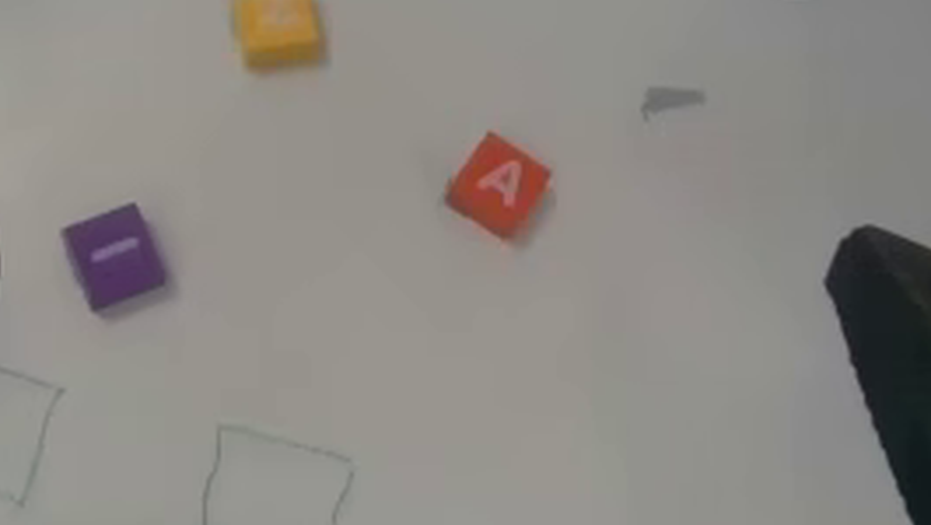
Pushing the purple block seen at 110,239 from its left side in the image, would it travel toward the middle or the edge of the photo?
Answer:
the middle
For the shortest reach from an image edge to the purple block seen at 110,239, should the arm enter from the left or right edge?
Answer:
left
